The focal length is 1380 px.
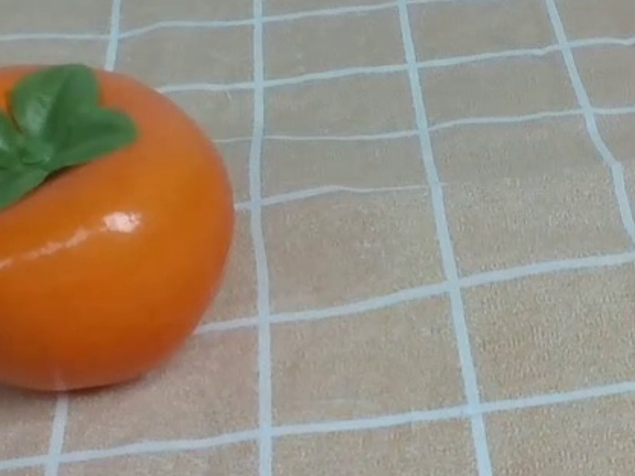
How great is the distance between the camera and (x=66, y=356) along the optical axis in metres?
0.310

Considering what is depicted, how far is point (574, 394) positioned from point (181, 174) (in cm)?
10.2

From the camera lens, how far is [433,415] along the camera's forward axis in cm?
31.3

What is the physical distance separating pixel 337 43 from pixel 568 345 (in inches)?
6.60

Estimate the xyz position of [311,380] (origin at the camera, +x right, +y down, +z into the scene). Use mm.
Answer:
(-2, 34, 328)

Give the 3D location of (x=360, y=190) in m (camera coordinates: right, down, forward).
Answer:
(0.012, -0.013, 0.387)

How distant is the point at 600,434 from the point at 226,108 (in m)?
0.181

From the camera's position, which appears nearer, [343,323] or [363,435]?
[363,435]

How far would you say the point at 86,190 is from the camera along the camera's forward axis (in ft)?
1.000

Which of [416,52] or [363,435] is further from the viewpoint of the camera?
[416,52]

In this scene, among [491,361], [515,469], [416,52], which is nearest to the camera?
[515,469]

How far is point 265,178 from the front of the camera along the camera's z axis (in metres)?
0.396

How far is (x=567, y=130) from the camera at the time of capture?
0.400 metres

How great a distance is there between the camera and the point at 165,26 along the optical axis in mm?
480

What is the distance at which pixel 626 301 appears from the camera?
0.335 metres

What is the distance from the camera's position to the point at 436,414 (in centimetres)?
31.3

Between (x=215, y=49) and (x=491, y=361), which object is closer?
(x=491, y=361)

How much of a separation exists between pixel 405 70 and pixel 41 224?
6.69 inches

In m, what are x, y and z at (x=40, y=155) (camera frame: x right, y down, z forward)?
(-0.062, -0.018, 0.318)

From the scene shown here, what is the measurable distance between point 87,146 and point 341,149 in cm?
11.0

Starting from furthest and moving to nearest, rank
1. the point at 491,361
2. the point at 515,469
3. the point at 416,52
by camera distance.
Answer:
the point at 416,52 > the point at 491,361 > the point at 515,469

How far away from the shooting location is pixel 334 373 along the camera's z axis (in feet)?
1.080

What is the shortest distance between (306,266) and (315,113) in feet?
0.254
